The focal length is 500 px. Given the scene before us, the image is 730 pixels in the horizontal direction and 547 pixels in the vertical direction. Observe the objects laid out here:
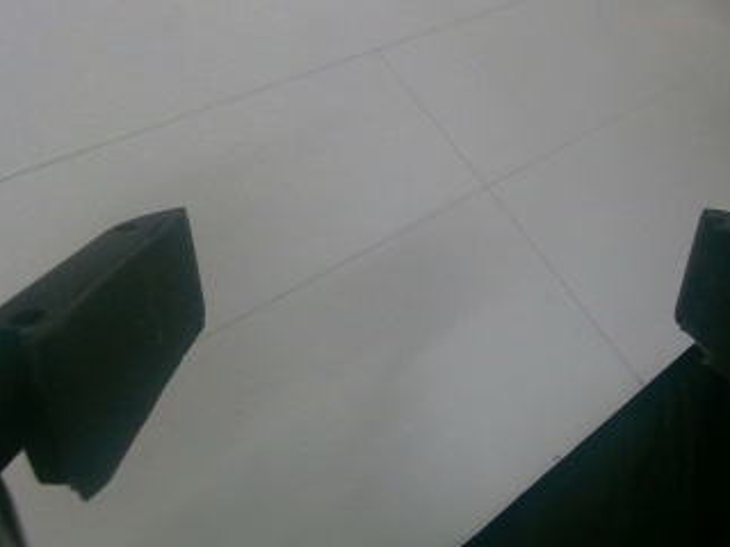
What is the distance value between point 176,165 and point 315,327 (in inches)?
3.54

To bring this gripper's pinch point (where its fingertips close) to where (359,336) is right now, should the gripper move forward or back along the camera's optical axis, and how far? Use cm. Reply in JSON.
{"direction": "forward", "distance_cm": 8.1}

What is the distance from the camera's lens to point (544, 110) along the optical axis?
0.809ft

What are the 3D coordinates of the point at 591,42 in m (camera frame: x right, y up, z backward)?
(0.130, 0.133, -0.272)

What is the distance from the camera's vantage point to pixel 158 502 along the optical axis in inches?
6.27

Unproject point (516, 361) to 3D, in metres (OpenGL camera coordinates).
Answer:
(0.060, -0.035, -0.190)

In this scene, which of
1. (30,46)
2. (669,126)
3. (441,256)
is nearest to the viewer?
(441,256)

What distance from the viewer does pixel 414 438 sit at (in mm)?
174

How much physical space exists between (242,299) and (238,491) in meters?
0.07

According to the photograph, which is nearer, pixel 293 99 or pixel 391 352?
pixel 391 352

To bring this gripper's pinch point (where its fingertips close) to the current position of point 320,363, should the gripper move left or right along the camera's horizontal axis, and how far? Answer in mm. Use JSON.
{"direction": "left", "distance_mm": 30}

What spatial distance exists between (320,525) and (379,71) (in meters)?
0.20

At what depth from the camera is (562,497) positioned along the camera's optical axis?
0.17m

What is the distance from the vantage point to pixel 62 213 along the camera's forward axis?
19.6cm

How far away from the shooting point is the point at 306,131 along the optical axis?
8.83 inches

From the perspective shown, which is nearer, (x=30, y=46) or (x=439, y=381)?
(x=439, y=381)

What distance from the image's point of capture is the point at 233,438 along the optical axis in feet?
0.55

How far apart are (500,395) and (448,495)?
0.135 ft

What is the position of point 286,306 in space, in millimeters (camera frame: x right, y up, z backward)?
(-29, -12, -190)

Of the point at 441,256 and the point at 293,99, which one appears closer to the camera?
the point at 441,256

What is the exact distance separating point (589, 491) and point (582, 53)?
0.23 metres

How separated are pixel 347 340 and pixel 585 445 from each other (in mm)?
98

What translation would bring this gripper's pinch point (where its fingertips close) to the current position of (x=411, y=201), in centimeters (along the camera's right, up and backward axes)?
(0.6, 2.7, -10.8)

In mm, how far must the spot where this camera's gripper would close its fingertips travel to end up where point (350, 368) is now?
87

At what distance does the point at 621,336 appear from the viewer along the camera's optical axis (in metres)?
0.20

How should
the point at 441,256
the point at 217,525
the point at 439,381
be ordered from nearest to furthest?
1. the point at 217,525
2. the point at 439,381
3. the point at 441,256

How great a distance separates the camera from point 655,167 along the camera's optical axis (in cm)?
24.0
